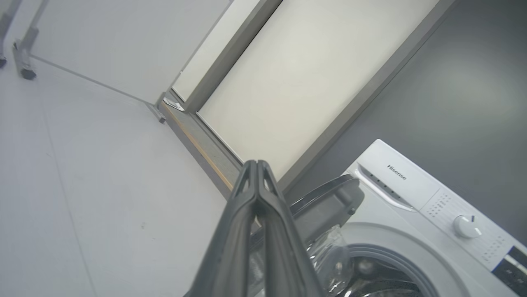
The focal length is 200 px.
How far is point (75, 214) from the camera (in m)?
0.712
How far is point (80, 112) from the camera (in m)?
1.187
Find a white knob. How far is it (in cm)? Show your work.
Position in the image: (465, 225)
Endpoints: (461, 215), (471, 238)
Apparent size = sqrt((471 - 461)^2 + (238 - 215)^2) = 25 px
Actual size: about 6.0 cm
Depth = focal length * actual size / apparent size = 200 * 6.0 / 25 = 48.0 cm
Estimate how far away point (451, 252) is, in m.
0.473
